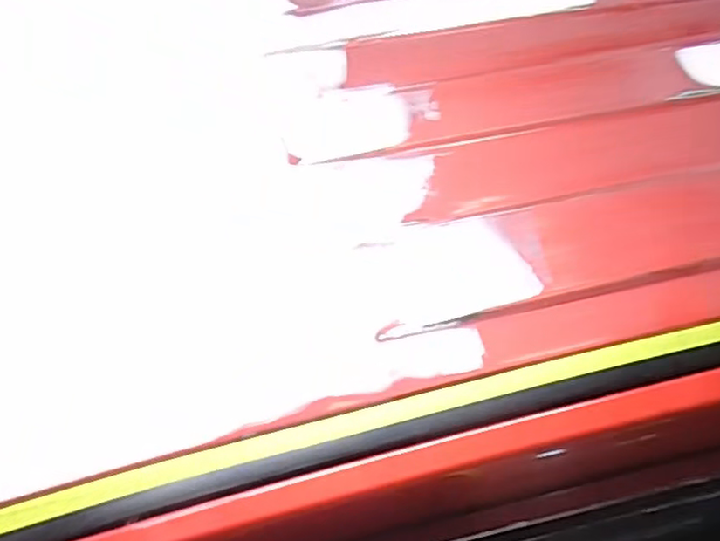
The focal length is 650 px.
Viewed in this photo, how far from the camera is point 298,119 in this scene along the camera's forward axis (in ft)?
2.33

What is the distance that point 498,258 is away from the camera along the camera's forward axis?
574 millimetres

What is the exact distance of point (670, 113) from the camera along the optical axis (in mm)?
697

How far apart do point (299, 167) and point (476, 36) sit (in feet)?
1.02

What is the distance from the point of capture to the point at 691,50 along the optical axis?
76.8cm

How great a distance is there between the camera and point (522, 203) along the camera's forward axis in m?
0.61

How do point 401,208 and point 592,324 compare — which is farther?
point 401,208

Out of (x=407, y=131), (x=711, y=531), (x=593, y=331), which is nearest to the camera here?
(x=593, y=331)

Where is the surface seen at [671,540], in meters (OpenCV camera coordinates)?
(0.481, 0.417, 0.975)

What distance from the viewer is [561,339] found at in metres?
0.53

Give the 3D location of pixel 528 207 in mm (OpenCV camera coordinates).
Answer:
(158, -59, 602)

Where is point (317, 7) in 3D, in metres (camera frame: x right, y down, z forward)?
(-0.057, -0.356, 0.890)

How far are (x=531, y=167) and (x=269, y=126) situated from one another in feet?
0.92

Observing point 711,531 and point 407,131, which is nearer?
point 407,131

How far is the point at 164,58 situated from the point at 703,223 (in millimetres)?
632

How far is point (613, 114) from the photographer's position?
69.4cm

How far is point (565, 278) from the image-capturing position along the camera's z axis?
0.56 meters

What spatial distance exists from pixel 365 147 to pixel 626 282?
0.970 feet

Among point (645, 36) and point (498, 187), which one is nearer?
point (498, 187)

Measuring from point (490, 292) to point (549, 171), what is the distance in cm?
15.6

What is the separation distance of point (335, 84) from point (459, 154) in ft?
0.63

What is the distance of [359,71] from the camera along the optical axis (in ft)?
2.54

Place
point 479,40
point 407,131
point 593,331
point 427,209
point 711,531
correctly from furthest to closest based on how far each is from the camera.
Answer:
point 711,531, point 479,40, point 407,131, point 427,209, point 593,331
